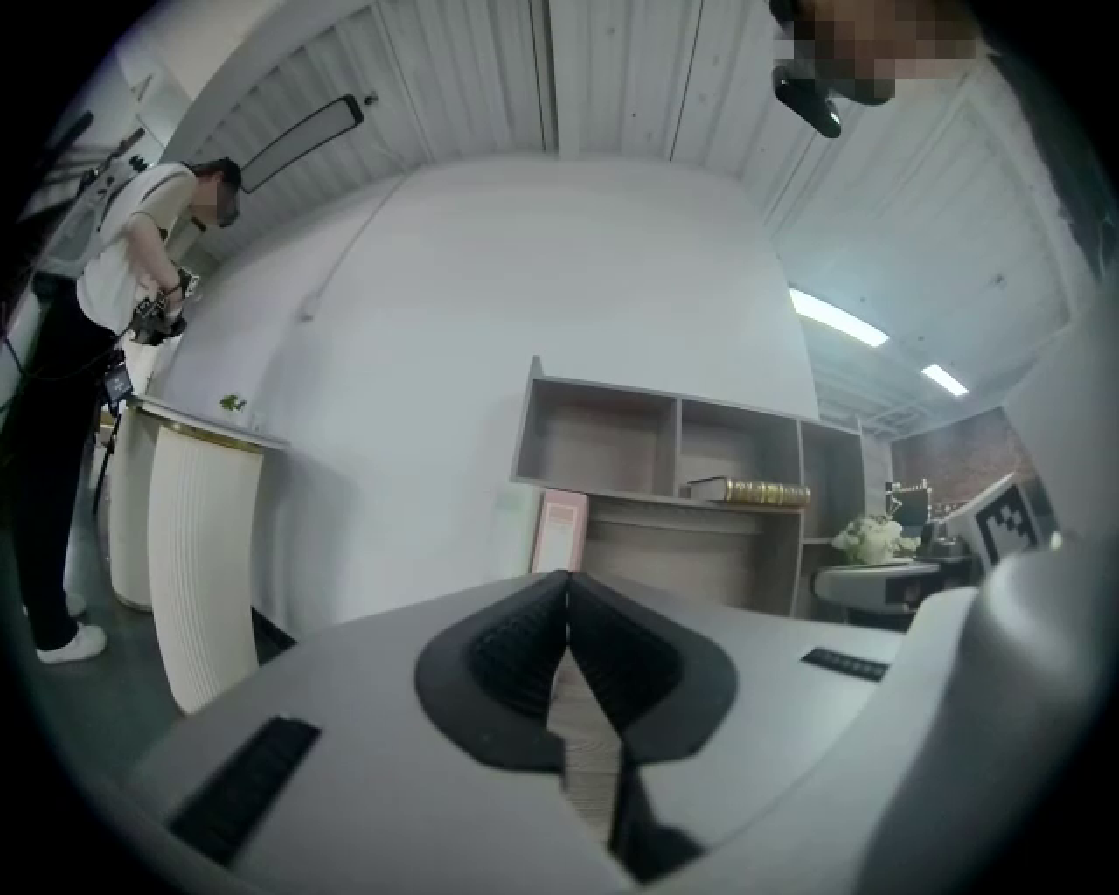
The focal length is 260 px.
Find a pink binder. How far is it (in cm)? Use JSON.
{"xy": [556, 532], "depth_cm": 34.1}
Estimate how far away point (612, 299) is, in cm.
73.8
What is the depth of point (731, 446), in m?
0.610
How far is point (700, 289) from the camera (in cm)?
74.6
